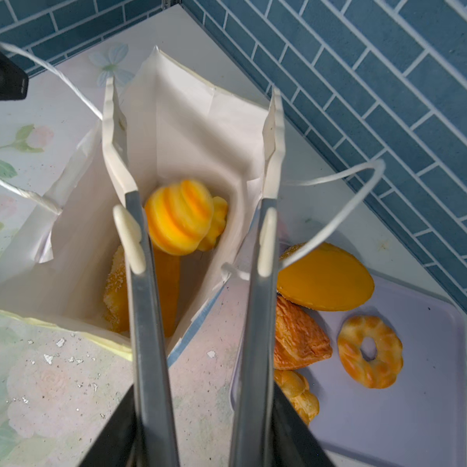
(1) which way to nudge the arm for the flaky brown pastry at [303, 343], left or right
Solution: I'm going with right.
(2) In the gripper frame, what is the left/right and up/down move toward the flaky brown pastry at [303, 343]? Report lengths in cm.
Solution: To line the gripper up with the flaky brown pastry at [303, 343] in its own frame, it should move 14.9 centimeters to the right and 19.6 centimeters down.
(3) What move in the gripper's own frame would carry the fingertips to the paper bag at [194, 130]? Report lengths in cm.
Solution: Move 0.1 centimeters to the left, 6.6 centimeters up and 19.4 centimeters forward.
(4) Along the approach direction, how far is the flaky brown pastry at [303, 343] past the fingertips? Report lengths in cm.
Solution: 21.1 centimeters ahead.
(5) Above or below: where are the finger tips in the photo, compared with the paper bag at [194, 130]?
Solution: The finger tips appear below the paper bag at [194, 130] in the photo.
